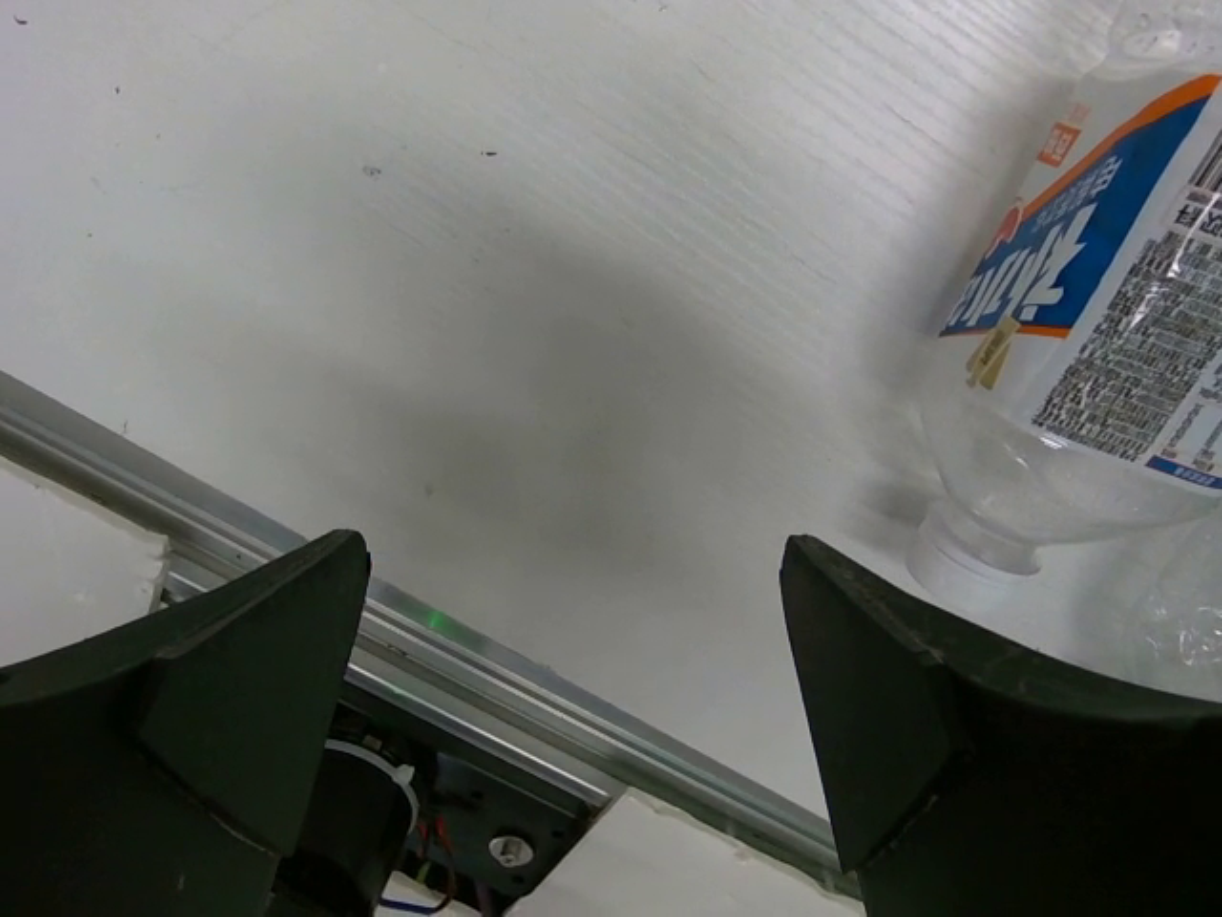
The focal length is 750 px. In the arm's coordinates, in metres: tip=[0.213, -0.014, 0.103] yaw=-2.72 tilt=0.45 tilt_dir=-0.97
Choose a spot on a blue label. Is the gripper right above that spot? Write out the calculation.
Blue label: pixel (1041, 276)
Spot straight below the gripper: (610, 389)
Gap right in the image ≈ 0.098 m
Gap up in the image ≈ 0.047 m
Image right, in the arm's axes = (cos(yaw), sin(yaw)) = (cos(-2.72), sin(-2.72)) = (-0.912, -0.409)
Image up, in the arm's axes = (-sin(yaw), cos(yaw)) = (0.409, -0.912)
Move = gap right · image right + gap up · image up = 0.098 · (-0.912, -0.409) + 0.047 · (0.409, -0.912) = (-0.070, -0.083) m
New position = tip + move = (0.213, -0.014) + (-0.070, -0.083) = (0.143, -0.097) m
Length of the move = √((-0.070)² + (-0.083)²) = 0.109 m
Lined up (within 0.02 m)? 0.109 ≥ 0.02, so no
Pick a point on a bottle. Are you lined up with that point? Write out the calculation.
Bottle: pixel (1072, 405)
Spot straight below the gripper: (610, 389)
Gap right in the image ≈ 0.103 m
Gap up in the image ≈ 0.023 m (as if seen from straight overhead; perspective puts the point's pixel below the landing spot)
Image right, in the arm's axes = (cos(yaw), sin(yaw)) = (cos(-2.72), sin(-2.72)) = (-0.912, -0.409)
Image up, in the arm's axes = (-sin(yaw), cos(yaw)) = (0.409, -0.912)
Move = gap right · image right + gap up · image up = 0.103 · (-0.912, -0.409) + 0.023 · (0.409, -0.912) = (-0.085, -0.063) m
New position = tip + move = (0.213, -0.014) + (-0.085, -0.063) = (0.128, -0.077) m
Length of the move = √((-0.085)² + (-0.063)²) = 0.106 m
Lined up (within 0.02 m)? 0.106 ≥ 0.02, so no
